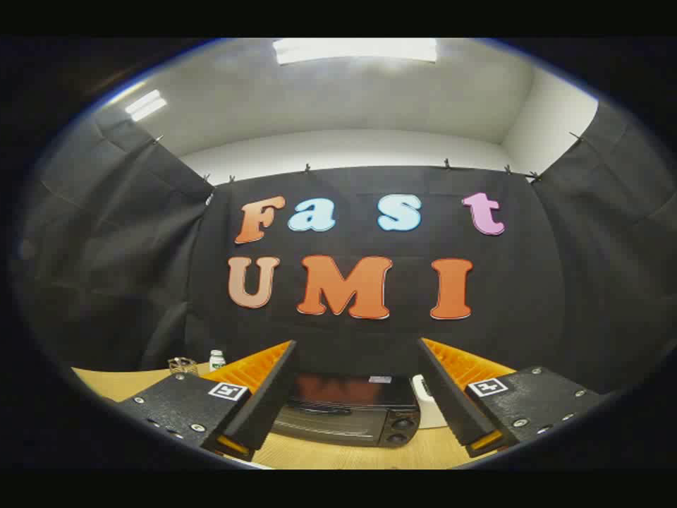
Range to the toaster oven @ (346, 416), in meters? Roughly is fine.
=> It's roughly 0.32 m from the lens.
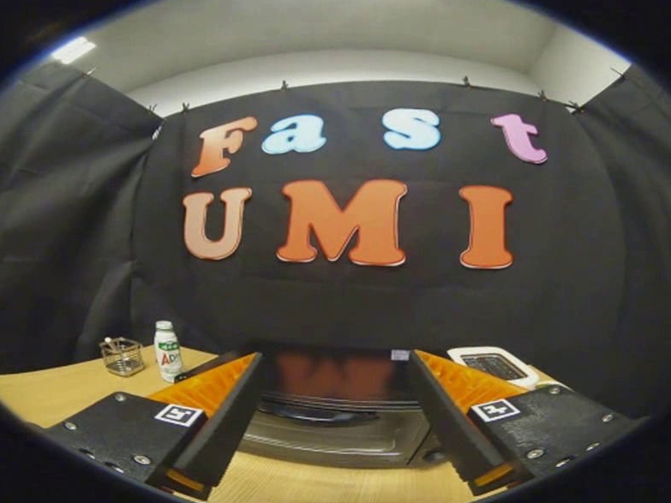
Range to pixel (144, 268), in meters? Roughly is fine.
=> It's roughly 0.93 m from the lens.
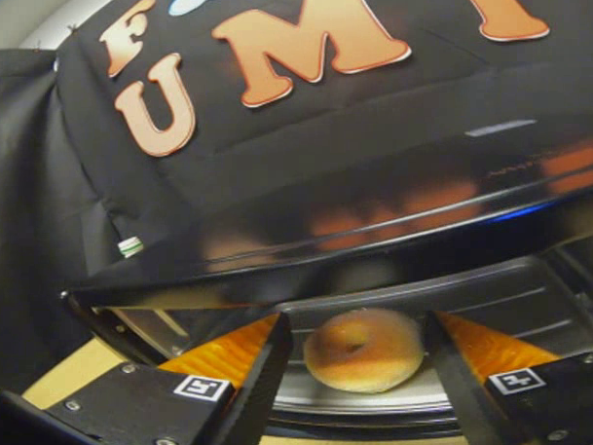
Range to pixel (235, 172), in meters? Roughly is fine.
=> It's roughly 0.73 m from the lens.
